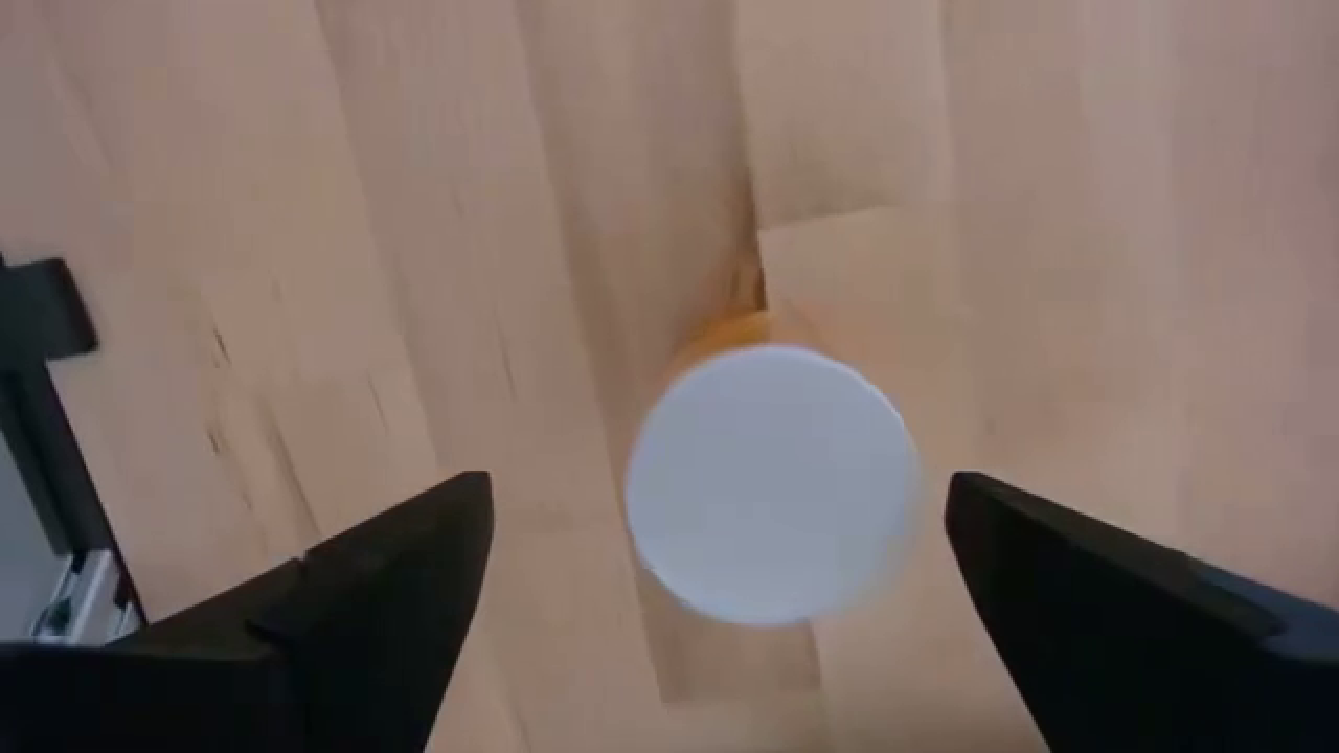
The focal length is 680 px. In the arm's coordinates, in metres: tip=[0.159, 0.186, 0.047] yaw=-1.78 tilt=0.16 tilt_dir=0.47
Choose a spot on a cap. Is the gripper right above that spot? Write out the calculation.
Cap: pixel (773, 482)
Going straight down, the gripper lands at: (731, 496)
Gap right in the image ≈ 0.006 m
Gap up in the image ≈ 0.007 m
Image right, in the arm's axes = (cos(yaw), sin(yaw)) = (cos(-1.78), sin(-1.78)) = (-0.208, -0.978)
Image up, in the arm's axes = (-sin(yaw), cos(yaw)) = (0.978, -0.208)
Move = gap right * image right + gap up * image up = 0.006 * (-0.208, -0.978) + 0.007 * (0.978, -0.208) = (0.006, -0.007) m
Goal = tip + move = (0.159, 0.186) + (0.006, -0.007) = (0.165, 0.179) m
Length of the move = sqrt(0.006^2 + (-0.007)^2) = 0.009 m
Lined up (within 0.02 m)? 0.009 < 0.02, so yes
